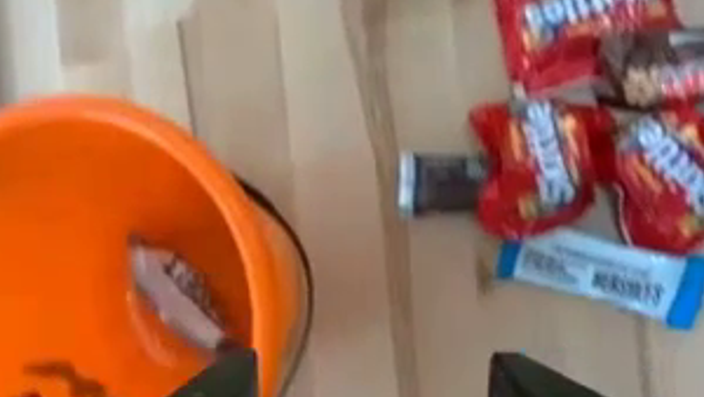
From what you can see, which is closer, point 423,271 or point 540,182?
point 540,182

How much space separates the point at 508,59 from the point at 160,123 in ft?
0.595

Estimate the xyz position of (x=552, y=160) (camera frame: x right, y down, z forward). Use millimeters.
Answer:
(88, -16, 342)

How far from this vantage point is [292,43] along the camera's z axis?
1.322 ft

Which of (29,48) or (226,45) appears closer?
(226,45)

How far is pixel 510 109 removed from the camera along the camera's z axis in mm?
361

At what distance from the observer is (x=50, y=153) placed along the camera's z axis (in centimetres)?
31.3

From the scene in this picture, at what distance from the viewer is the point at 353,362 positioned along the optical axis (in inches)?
15.43

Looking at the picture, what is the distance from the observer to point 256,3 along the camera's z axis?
408 millimetres

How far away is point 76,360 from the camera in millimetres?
372

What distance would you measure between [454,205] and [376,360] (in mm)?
89

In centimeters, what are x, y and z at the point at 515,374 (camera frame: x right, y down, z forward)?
(2.1, 2.3, 9.7)

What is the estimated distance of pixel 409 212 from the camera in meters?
0.380

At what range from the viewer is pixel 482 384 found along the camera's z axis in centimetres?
37.7

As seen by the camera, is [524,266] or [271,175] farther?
[271,175]

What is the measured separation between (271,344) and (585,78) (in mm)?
200

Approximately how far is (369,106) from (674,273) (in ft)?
0.539

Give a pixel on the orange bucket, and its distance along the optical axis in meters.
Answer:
(71,280), 0.374 meters
